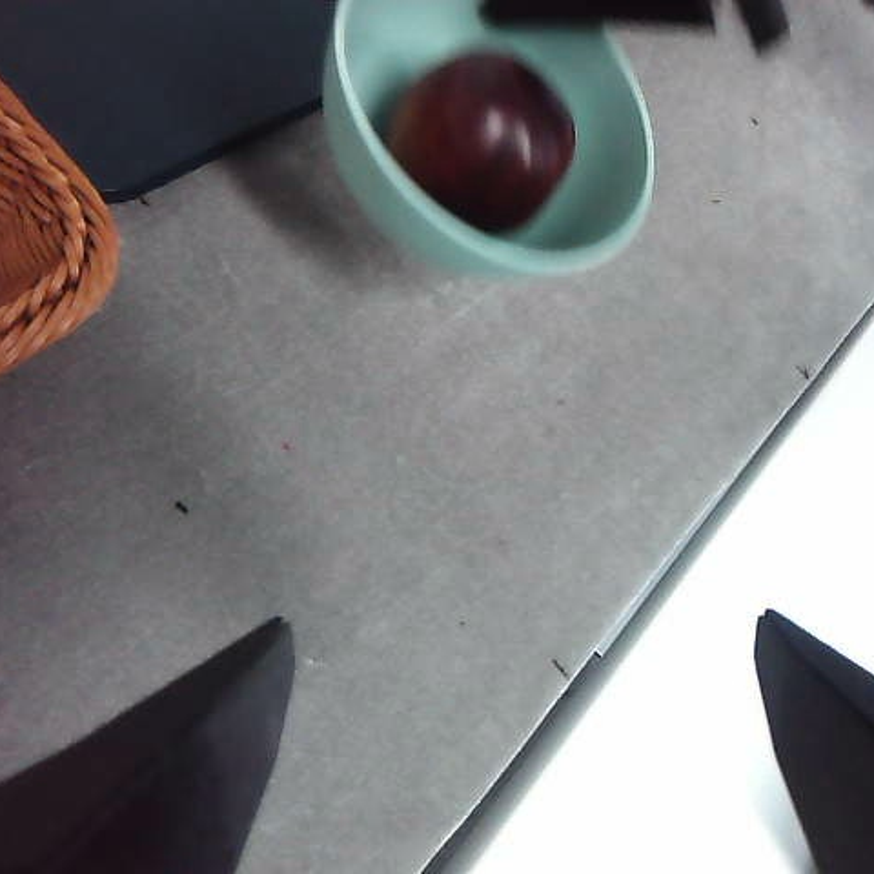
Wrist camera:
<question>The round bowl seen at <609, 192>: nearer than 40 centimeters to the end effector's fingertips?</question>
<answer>Yes</answer>
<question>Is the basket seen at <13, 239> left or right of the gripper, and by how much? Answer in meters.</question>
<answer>Left 0.162 meters</answer>
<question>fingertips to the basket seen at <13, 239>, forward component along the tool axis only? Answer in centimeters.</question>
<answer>16.1 centimeters</answer>
